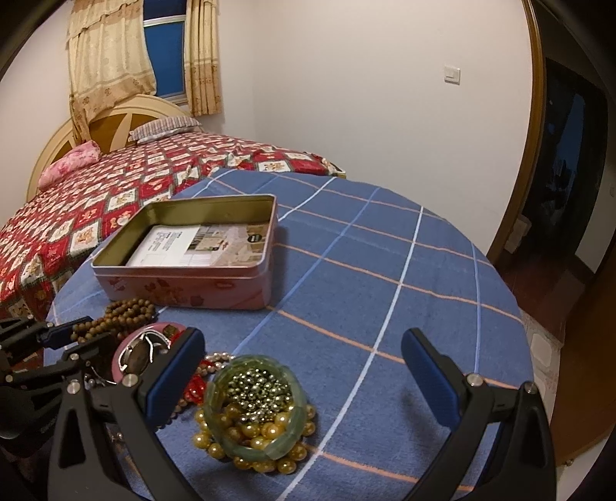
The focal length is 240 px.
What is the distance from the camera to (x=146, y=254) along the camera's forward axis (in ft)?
0.87

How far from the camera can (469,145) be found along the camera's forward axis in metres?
0.85

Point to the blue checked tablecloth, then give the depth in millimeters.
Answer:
(385, 270), 249 millimeters

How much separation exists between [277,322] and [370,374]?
88mm

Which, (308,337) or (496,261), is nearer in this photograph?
(308,337)

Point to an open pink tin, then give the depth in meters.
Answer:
(193, 285), 0.189 meters

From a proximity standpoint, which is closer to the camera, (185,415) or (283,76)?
(185,415)

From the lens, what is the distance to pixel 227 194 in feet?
1.30

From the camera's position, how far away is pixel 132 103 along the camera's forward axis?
1.32 metres

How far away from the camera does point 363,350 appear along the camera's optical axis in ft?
0.57

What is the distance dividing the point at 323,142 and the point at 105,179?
4.892 feet

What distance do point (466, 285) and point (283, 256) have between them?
0.707 feet

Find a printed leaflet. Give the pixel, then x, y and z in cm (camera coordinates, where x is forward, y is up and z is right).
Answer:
(193, 247), at (28.2, 2.0, -13.9)

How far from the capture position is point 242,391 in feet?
0.41

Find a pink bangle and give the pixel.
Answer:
(154, 332)

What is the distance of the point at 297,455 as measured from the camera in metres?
0.10

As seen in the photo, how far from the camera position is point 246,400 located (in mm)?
122

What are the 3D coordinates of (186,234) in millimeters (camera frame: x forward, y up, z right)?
(304, 40, -162)

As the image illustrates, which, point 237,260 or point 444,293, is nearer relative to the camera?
point 444,293

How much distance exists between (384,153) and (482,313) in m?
1.36

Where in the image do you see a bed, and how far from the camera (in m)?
(116, 185), 0.523 m

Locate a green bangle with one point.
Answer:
[256, 412]

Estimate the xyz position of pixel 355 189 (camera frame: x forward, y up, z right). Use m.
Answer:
(0.421, 0.139, 0.104)
